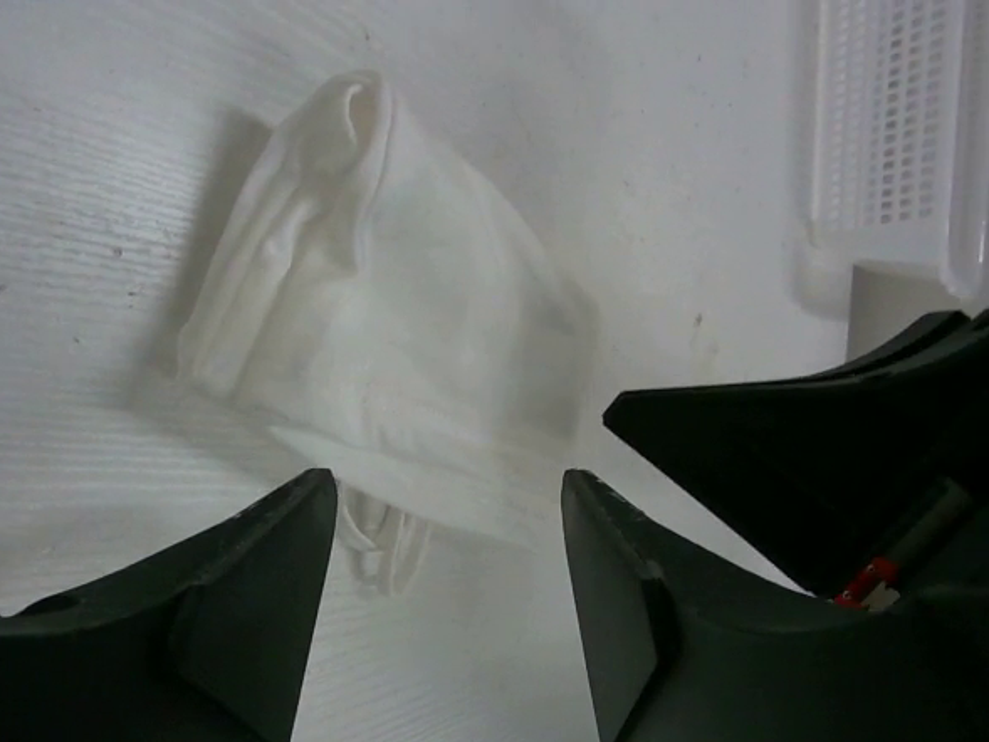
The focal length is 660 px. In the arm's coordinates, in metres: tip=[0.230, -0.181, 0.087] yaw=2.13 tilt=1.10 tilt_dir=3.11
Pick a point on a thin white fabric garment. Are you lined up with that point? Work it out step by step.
Thin white fabric garment: pixel (387, 318)
Spot straight below the gripper: (266, 459)
Gap right in the image ≈ 0.026 m
Gap up in the image ≈ 0.043 m
Image right, in the arm's axes = (cos(yaw), sin(yaw)) = (cos(2.13), sin(2.13)) = (-0.531, 0.848)
Image up, in the arm's axes = (-sin(yaw), cos(yaw)) = (-0.848, -0.531)
Move = gap right × image right + gap up × image up = 0.026 × (-0.531, 0.848) + 0.043 × (-0.848, -0.531) = (-0.050, -0.001) m
Goal = tip + move = (0.230, -0.181) + (-0.050, -0.001) = (0.180, -0.182) m
Length of the move = √((-0.050)² + (-0.001)²) = 0.050 m
Lined up (within 0.02 m)? 0.050 ≥ 0.02, so no
